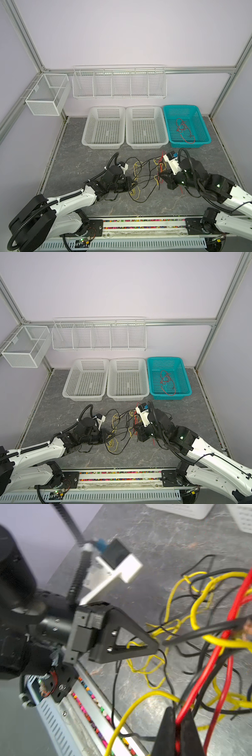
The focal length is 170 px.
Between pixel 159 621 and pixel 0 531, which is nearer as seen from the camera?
pixel 0 531

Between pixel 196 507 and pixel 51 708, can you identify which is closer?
pixel 196 507

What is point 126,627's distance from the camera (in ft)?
0.780

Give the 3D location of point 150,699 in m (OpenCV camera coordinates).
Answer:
(0.047, 0.113, 0.311)

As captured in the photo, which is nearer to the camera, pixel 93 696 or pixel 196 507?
pixel 196 507

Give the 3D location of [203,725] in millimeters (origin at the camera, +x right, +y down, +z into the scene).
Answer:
(115, 133, 246)

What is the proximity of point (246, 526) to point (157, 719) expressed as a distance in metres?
0.348

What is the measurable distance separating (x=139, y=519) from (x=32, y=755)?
0.573 m

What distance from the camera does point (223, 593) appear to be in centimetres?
27.4

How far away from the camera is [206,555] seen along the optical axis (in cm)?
31.6

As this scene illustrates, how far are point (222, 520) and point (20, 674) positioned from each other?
20.25 inches

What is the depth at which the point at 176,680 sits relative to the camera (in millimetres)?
291

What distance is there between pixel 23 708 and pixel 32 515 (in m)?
0.503

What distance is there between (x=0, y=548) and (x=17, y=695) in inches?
17.71

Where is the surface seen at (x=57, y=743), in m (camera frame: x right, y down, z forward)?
(-0.125, 0.208, 0.415)

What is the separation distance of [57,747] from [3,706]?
0.752ft

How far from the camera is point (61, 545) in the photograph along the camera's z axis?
0.678 m

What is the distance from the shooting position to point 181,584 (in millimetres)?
335

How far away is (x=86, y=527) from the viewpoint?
2.224 ft

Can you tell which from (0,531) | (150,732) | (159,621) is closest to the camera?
(0,531)

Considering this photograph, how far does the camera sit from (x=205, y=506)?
31.2 centimetres

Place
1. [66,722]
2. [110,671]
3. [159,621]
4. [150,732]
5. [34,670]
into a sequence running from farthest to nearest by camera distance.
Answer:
[34,670], [66,722], [110,671], [159,621], [150,732]

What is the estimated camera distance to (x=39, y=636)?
0.248m
